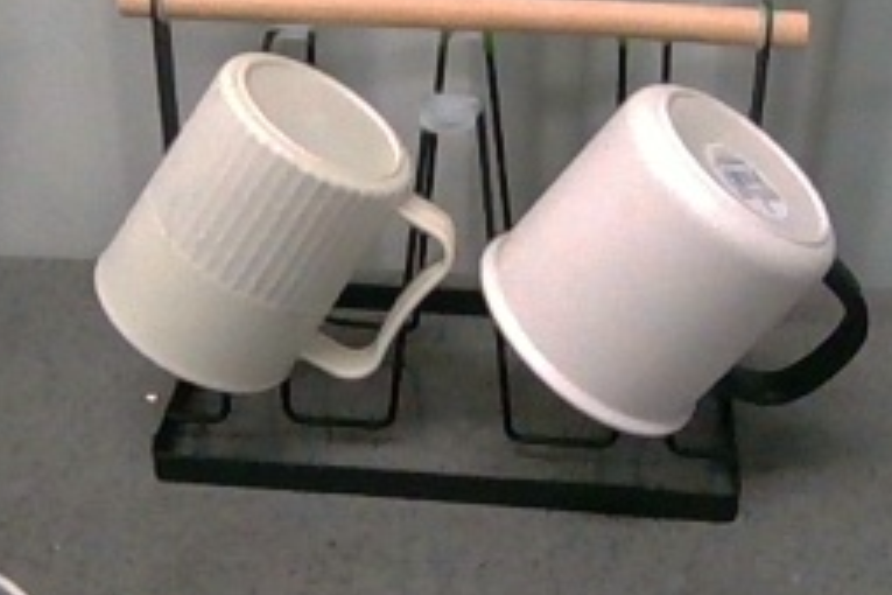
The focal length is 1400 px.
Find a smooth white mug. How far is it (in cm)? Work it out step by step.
Pixel: (285, 180)
Opposite edges: (192, 382), (373, 111)
Size in the image = sqrt((373 - 192)**2 + (382 - 111)**2) = 326 px
True size ~ 11.4 cm
Distance from the camera = focal length * true size / size in the image = 1400 * 11.4 / 326 = 49.0 cm
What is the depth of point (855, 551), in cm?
51.1
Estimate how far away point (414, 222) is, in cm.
48.5
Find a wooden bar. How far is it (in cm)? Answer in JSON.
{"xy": [260, 5], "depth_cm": 51.4}
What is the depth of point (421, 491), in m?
0.54
